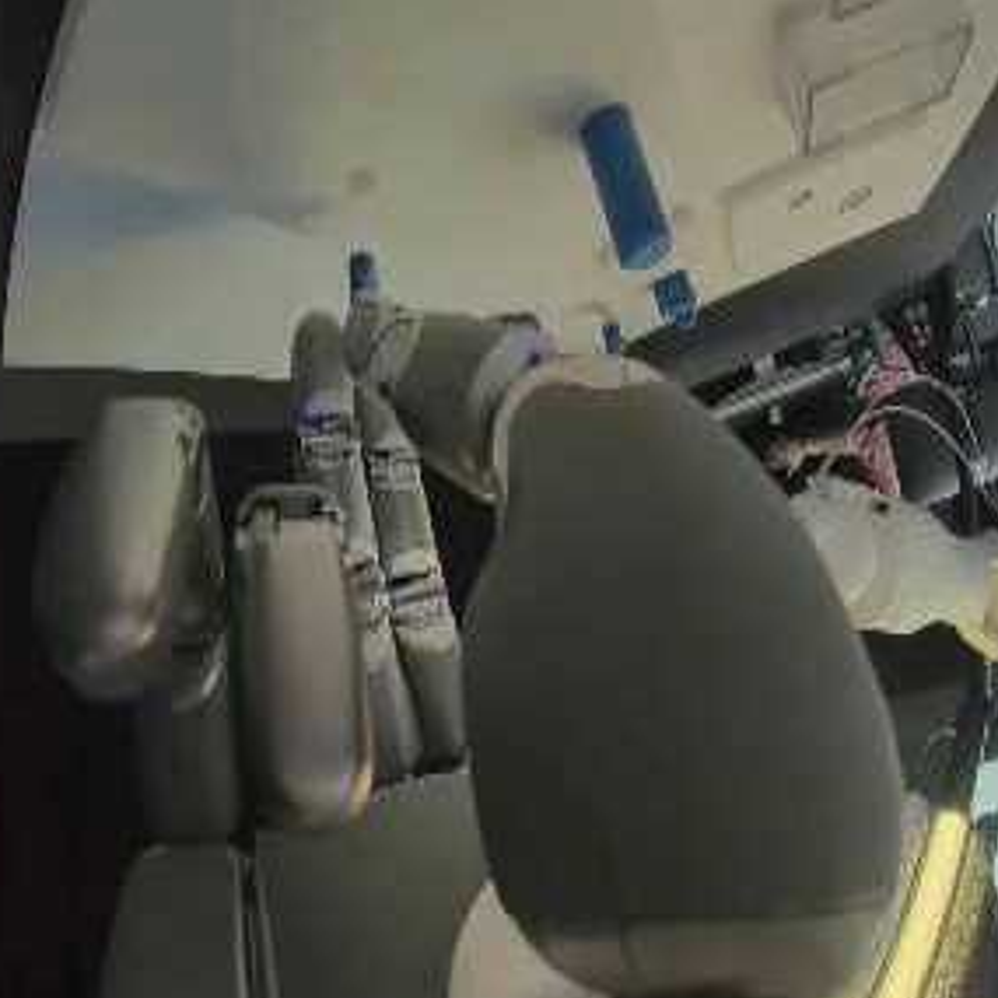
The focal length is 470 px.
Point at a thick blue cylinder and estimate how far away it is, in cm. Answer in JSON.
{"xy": [639, 229], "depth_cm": 11.6}
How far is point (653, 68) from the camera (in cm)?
11.3
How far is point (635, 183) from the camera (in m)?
0.115
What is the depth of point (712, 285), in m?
0.297
